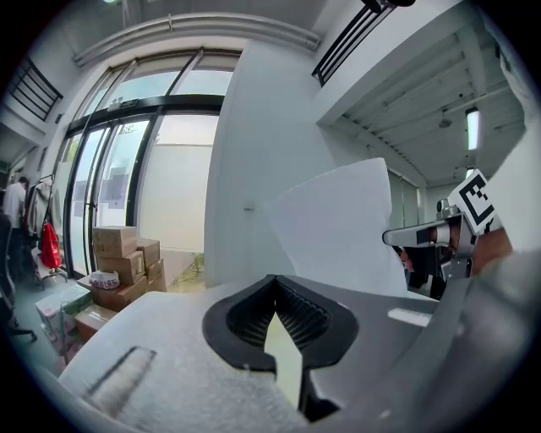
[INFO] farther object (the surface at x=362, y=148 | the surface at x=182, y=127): The surface at x=362, y=148.
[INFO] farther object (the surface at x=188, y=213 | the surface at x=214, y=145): The surface at x=188, y=213.
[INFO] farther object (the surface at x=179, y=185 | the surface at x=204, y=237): The surface at x=179, y=185.
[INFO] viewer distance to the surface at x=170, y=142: 1.19 metres.
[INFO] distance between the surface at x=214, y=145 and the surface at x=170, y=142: 0.77 metres.
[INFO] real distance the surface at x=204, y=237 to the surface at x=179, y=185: 0.73 metres.
